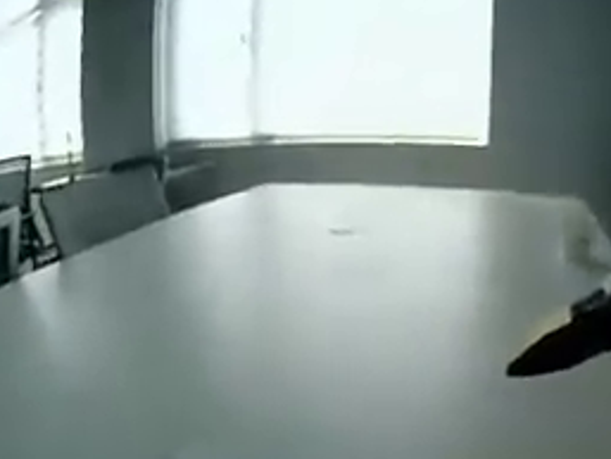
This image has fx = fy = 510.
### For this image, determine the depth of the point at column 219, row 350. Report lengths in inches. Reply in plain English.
The camera is separated from the point at column 219, row 350 by 24.2 in.

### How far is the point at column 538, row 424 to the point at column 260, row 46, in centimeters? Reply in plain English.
The 3D distance between the point at column 538, row 424 and the point at column 260, row 46 comes to 232.4 cm.

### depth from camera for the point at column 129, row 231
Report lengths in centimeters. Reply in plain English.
Along the camera's viewing axis, the point at column 129, row 231 is 146.7 cm out.

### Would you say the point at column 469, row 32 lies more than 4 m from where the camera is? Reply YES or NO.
NO

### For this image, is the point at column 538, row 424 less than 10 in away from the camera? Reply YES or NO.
NO

